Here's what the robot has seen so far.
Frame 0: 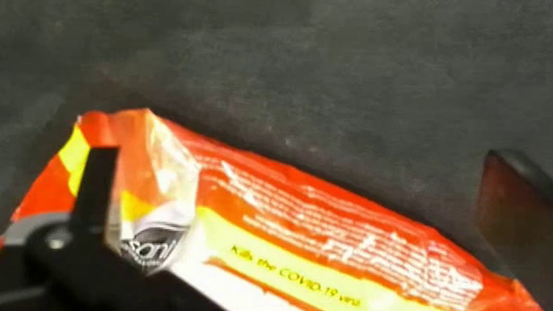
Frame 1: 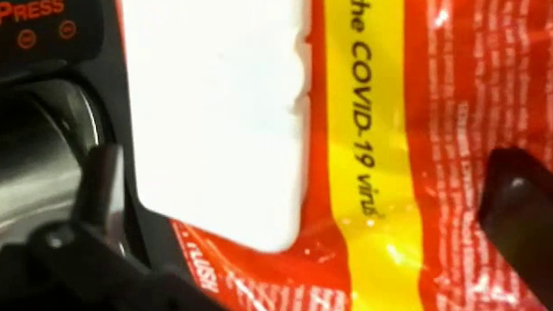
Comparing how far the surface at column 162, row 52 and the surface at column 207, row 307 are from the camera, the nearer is the surface at column 207, row 307.
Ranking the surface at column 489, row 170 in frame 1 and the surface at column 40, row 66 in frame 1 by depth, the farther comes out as the surface at column 40, row 66 in frame 1.
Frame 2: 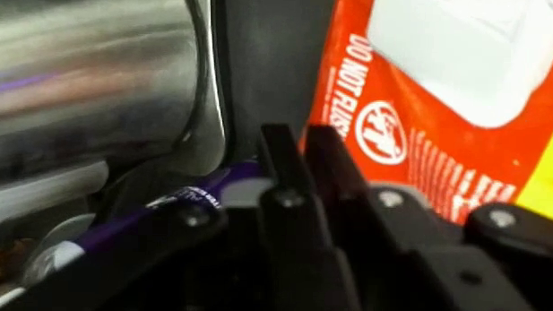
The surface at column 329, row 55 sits 269 mm from the camera.
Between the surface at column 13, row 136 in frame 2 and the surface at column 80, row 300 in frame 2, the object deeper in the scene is the surface at column 13, row 136 in frame 2.
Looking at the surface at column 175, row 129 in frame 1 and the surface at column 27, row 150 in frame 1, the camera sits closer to the surface at column 175, row 129 in frame 1.
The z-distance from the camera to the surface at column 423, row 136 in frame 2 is 237 mm.
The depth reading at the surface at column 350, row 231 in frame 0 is 344 mm.
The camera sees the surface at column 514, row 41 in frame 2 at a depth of 199 mm.
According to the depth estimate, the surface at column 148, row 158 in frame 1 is 225 mm from the camera.
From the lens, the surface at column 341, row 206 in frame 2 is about 142 mm away.
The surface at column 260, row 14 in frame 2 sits 348 mm from the camera.
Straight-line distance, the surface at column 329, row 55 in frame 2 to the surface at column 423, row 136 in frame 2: 55 mm.
